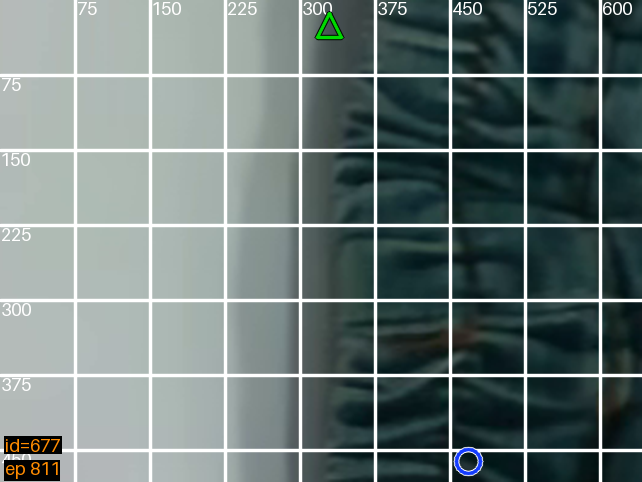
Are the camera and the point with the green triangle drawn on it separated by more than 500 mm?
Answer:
No
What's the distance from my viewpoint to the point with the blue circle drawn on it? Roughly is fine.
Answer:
235 mm
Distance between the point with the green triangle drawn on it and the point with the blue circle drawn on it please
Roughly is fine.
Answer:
73 mm
